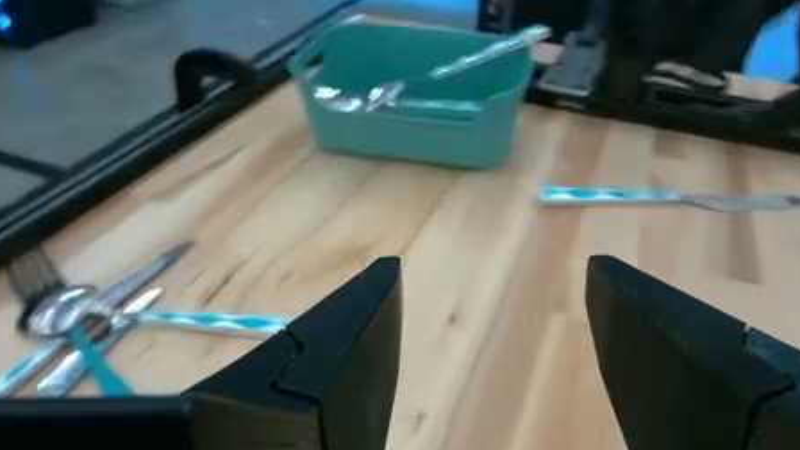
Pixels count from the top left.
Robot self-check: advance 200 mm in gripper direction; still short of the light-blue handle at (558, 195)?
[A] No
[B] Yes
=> [B] Yes
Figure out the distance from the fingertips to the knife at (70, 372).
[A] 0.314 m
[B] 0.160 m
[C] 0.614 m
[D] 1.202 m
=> [A] 0.314 m
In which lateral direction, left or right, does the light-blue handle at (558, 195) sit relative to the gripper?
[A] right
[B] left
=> [A] right
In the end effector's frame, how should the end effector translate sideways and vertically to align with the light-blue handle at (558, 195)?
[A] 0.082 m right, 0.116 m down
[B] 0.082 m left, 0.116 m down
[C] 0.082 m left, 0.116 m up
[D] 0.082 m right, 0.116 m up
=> [A] 0.082 m right, 0.116 m down
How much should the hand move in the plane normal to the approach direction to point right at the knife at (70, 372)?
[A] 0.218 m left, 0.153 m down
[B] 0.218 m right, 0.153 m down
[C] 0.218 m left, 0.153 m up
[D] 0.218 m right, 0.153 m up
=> [A] 0.218 m left, 0.153 m down
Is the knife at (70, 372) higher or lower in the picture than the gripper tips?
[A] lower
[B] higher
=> [A] lower
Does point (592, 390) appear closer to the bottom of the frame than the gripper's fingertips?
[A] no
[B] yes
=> [B] yes
